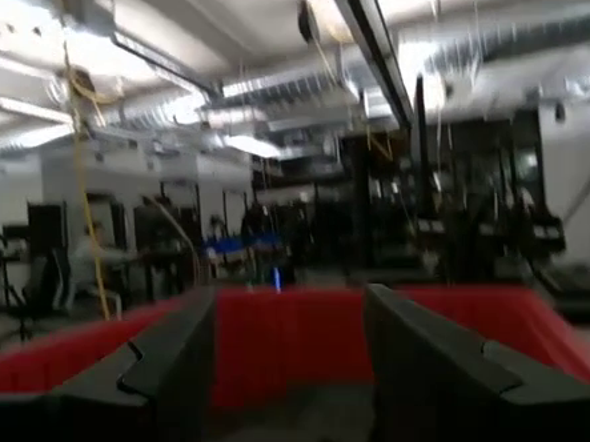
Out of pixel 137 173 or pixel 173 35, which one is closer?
pixel 173 35

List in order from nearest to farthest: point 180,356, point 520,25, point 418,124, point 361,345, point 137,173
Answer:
1. point 180,356
2. point 361,345
3. point 418,124
4. point 520,25
5. point 137,173

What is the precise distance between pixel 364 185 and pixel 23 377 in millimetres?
1112

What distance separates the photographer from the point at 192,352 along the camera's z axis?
0.076m

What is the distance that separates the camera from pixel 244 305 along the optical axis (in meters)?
0.632

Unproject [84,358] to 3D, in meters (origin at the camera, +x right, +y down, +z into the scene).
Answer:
(-0.207, 0.136, 0.403)

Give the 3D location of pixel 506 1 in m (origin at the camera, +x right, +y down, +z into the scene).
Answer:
(1.735, -1.810, 3.757)

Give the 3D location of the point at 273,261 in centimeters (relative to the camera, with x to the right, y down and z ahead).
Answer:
(-31.0, 56.6, 601.8)

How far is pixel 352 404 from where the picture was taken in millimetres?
480

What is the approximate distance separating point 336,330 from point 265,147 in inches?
222.36

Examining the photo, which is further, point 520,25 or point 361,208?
point 520,25

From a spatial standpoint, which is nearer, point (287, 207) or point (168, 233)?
point (168, 233)

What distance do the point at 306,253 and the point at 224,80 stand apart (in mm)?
2649

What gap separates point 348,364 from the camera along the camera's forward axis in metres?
0.584

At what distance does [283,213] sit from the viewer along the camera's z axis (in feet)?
19.861

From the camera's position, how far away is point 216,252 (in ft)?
16.080

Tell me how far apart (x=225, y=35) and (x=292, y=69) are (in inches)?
29.62

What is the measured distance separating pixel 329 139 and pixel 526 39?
2.714 m

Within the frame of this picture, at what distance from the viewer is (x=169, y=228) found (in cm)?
436.8

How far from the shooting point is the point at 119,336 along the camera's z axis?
1.480 ft

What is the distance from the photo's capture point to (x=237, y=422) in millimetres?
565

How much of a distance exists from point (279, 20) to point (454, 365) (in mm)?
4061

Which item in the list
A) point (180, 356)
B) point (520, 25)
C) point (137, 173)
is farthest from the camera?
point (137, 173)
